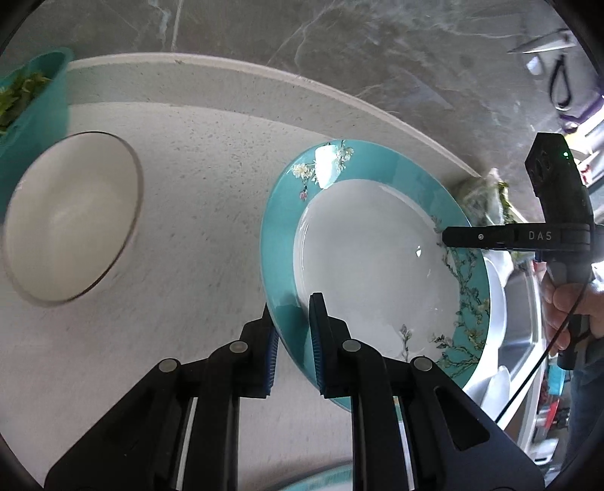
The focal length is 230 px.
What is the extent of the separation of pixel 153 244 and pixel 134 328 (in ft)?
0.243

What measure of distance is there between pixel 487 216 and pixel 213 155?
1.509 feet

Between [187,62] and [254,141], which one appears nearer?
[187,62]

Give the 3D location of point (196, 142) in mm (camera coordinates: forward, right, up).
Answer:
(223, -110, 111)

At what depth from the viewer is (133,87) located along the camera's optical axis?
0.173 m

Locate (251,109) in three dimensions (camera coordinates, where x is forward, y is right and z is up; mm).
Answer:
(246, -54, 162)

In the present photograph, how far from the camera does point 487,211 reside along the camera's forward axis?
0.326 metres

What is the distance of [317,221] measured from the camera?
159mm

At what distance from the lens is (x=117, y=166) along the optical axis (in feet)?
0.586

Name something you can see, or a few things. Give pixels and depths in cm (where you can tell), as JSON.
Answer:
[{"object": "raised ledge", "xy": [241, 76], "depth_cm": 19.5}, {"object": "teal-rimmed plate", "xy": [377, 260], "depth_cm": 17.5}, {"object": "white bowl", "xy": [71, 219]}, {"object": "grey marbled wall", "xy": [359, 41]}, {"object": "pale speckled counter", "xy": [196, 181], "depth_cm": 21.0}]

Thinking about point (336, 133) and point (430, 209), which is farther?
point (336, 133)

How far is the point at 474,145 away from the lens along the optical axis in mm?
274

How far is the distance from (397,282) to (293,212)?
10.3 cm

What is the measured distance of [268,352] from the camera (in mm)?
77

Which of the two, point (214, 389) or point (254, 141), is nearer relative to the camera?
point (214, 389)

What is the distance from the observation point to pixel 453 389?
5.3 cm

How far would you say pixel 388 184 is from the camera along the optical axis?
0.624 feet

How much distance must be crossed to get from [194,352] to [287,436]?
11.7cm
